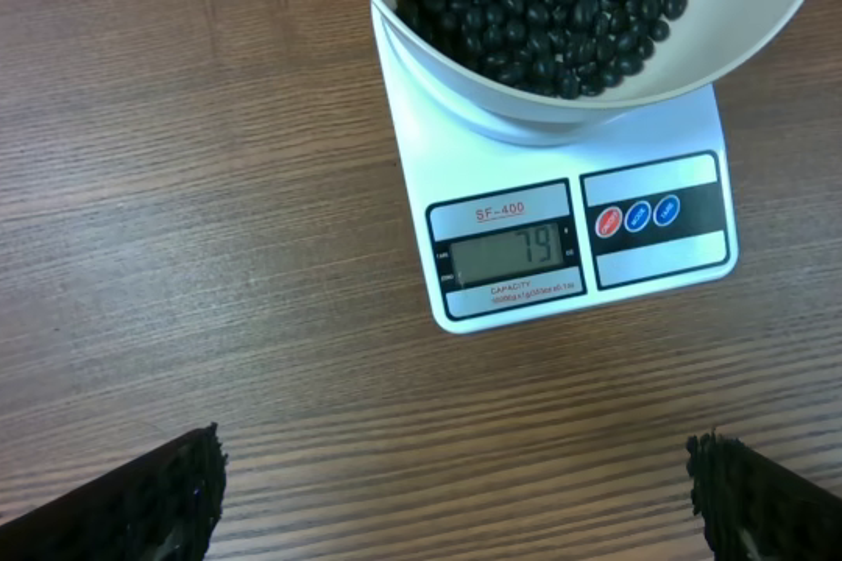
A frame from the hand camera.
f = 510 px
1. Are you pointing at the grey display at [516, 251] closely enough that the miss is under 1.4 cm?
No.
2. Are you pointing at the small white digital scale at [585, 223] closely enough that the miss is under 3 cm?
No.
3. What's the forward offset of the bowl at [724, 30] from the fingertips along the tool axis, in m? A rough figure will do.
0.14 m.
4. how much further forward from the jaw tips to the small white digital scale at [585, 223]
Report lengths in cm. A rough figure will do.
15 cm.
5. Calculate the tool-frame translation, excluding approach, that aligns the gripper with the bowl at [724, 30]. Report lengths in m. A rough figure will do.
Right by 0.10 m / up by 0.07 m.
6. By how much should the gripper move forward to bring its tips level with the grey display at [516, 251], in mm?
148 mm.
